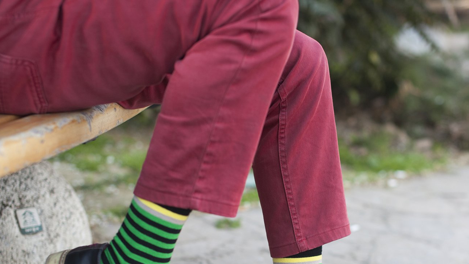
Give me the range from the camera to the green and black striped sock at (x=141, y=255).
4.2 feet
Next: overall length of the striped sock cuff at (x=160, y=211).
0.3 feet
